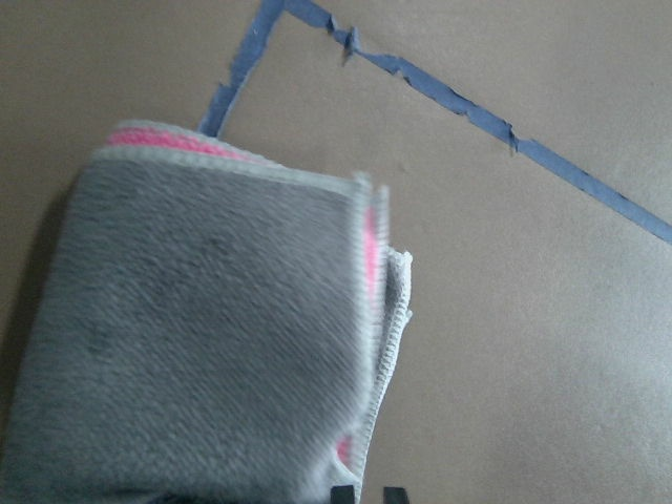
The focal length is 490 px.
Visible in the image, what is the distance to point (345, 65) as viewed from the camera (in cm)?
21.4

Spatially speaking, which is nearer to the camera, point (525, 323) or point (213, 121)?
point (213, 121)

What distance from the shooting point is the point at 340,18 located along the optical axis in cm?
21.4

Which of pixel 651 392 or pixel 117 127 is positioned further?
pixel 651 392

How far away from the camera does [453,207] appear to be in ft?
0.75

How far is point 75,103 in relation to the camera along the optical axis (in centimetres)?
17.6

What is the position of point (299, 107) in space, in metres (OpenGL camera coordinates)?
(-0.015, 0.062, -0.205)

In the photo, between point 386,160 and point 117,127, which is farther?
point 386,160

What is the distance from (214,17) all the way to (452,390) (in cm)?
18.9

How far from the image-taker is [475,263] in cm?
23.0

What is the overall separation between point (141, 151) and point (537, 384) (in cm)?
20.5

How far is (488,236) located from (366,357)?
103mm

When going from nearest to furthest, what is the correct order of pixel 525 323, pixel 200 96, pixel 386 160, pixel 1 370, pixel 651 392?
1. pixel 1 370
2. pixel 200 96
3. pixel 386 160
4. pixel 525 323
5. pixel 651 392

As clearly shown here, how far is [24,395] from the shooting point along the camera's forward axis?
0.15 meters

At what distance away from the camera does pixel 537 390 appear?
238mm

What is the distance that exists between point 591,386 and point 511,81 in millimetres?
161

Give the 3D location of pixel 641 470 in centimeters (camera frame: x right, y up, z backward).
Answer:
(16.2, -11.5, -25.8)

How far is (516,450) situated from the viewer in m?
0.23

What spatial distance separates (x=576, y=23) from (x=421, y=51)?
100 millimetres

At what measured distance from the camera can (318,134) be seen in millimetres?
208

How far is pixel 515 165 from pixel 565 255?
5.3 cm

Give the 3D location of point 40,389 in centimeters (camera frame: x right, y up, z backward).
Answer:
(-9.1, -4.1, -14.9)

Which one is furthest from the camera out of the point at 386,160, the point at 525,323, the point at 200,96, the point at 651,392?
the point at 651,392
